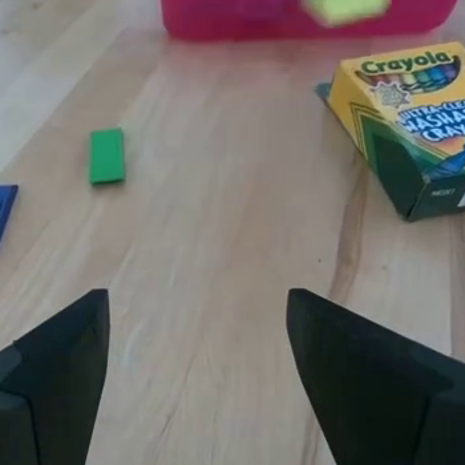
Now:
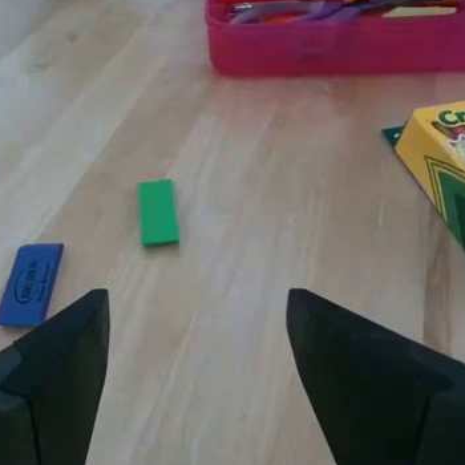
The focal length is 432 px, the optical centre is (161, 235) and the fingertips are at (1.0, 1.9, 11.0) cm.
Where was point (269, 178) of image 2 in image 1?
[211, 127]
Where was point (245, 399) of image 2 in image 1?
[175, 309]
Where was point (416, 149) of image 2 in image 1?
[343, 97]
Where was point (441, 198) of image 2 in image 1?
[363, 139]
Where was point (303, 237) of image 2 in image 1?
[239, 175]
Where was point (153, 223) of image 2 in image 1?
[101, 165]
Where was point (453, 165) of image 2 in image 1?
[371, 107]
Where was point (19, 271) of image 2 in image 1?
out of view
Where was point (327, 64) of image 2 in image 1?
[272, 28]
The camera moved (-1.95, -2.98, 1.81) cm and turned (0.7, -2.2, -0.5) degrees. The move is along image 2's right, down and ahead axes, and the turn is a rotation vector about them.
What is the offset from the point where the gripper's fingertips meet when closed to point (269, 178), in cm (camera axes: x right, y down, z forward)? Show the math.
In image 1: (211, 127)
Lens distortion: small
Without the rotation = (211, 127) rotated by (-0.7, 2.2, 0.5) degrees = (229, 133)
Parallax in y = 133 - 178 = -45 px
Pixels from centre = 133 - 235 = -102 px
Depth = (focal length * move down - pixels from centre * move ahead) / parallax = (432 * (-2.98) - (-102) * 1.81) / (-45) = (-1287.36 - (-184.62)) / (-45) = -1102.74 / (-45) = 24.5 cm
Right of the camera = (x - centre x) * depth / focal length = (269 - 161) * 24.5 / 432 = 6.1 cm
Down from the camera = (y - centre y) * depth / focal length = (178 - 235) * 24.5 / 432 = -3.2 cm
Offset = (right, down, depth) - fingertips = (6.1, -3.2, 24.5) - (1.0, 1.9, 11.0) = (5.1, -5.1, 13.5) cm
Would the fingertips close on that exact spot? no
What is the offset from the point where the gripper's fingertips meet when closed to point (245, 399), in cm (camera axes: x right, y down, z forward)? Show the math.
In image 1: (175, 309)
Lens distortion: small
Without the rotation = (175, 309) rotated by (-0.7, 2.2, 0.5) degrees = (191, 315)
Parallax in y = 315 - 399 = -84 px
Pixels from centre = 315 - 235 = 80 px
Depth = (focal length * move down - pixels from centre * move ahead) / parallax = (432 * (-2.98) - 80 * 1.81) / (-84) = (-1287.36 - 144.8) / (-84) = -1432.16 / (-84) = 17.0 cm
Right of the camera = (x - centre x) * depth / focal length = (245 - 161) * 17.0 / 432 = 3.3 cm
Down from the camera = (y - centre y) * depth / focal length = (399 - 235) * 17.0 / 432 = 6.5 cm
Offset = (right, down, depth) - fingertips = (3.3, 6.5, 17.0) - (1.0, 1.9, 11.0) = (2.3, 4.6, 6.0) cm
Would the fingertips close on that exact spot? no
